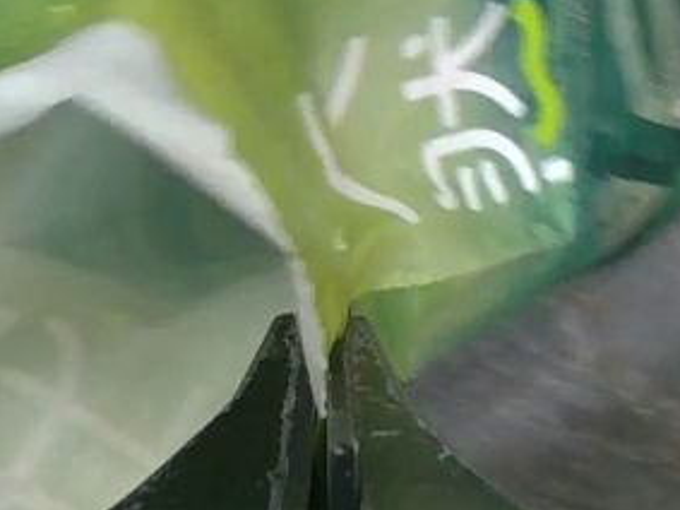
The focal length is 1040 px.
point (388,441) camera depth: 9.9 centimeters
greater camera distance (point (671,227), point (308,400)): point (671,227)
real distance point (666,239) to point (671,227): 0.4 centimeters
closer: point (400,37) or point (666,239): point (400,37)
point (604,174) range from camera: 18.4 centimeters
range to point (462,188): 16.8 centimeters
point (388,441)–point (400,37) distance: 8.3 centimeters
